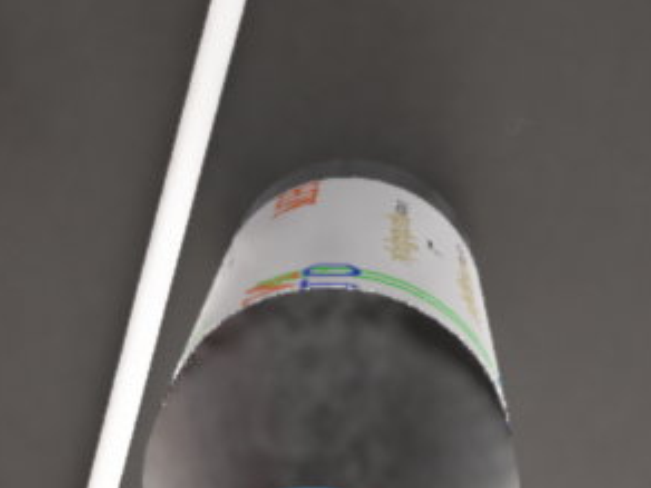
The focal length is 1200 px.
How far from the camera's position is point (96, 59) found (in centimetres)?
22.7

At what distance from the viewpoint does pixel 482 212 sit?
0.232 meters

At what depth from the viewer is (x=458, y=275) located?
189 millimetres

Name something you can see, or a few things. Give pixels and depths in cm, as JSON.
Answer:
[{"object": "bottle", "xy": [331, 477], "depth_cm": 13.0}]

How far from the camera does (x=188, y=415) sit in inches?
5.77

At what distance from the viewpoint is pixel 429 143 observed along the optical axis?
0.228 metres

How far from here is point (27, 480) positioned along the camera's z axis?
25.5cm

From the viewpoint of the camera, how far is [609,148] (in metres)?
0.227
